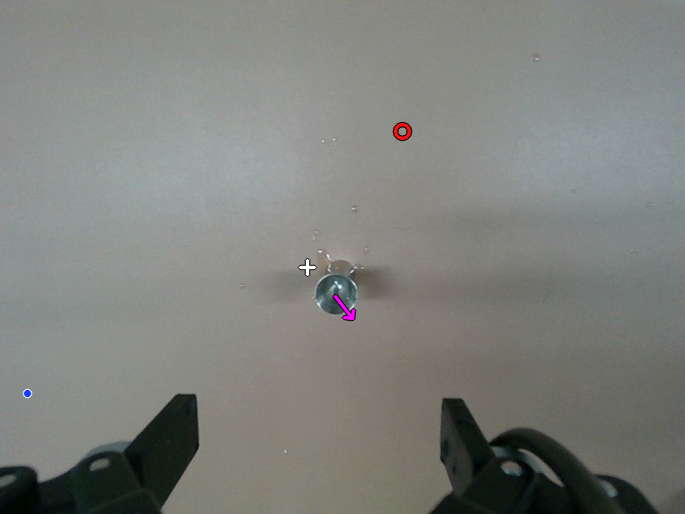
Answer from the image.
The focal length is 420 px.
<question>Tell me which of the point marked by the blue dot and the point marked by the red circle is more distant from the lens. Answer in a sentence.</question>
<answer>When the point marked by the blue dot and the point marked by the red circle are compared by camera distance, the farther is the point marked by the blue dot.</answer>
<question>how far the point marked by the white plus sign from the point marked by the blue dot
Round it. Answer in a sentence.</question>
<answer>The distance of the point marked by the white plus sign from the point marked by the blue dot is about 19 inches.</answer>
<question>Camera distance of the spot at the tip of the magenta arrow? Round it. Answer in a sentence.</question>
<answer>Seen from the camera, the spot at the tip of the magenta arrow lies at a depth of 23 inches.</answer>
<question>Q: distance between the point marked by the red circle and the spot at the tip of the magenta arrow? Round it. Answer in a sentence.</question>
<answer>The segment joining the point marked by the red circle and the spot at the tip of the magenta arrow has a length of 10 inches.</answer>
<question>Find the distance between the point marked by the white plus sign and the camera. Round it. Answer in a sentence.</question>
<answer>In camera coordinates, the point marked by the white plus sign has a depth of 23 inches.</answer>
